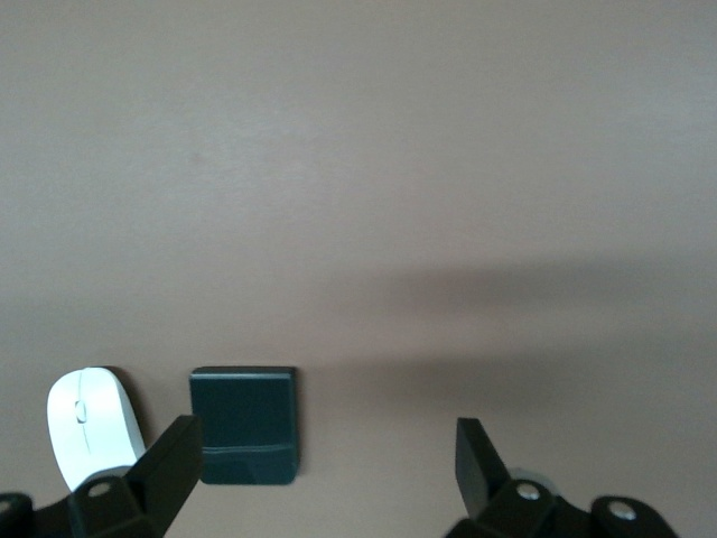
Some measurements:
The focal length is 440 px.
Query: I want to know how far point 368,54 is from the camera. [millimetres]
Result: 279
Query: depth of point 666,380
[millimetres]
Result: 294
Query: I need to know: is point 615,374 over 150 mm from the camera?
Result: Yep.
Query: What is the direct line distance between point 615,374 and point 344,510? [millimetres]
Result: 216
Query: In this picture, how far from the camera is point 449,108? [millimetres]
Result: 280
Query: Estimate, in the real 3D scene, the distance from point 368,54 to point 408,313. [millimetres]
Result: 172
